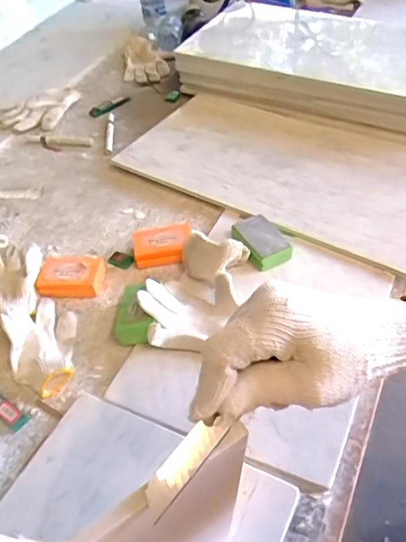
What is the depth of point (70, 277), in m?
0.805
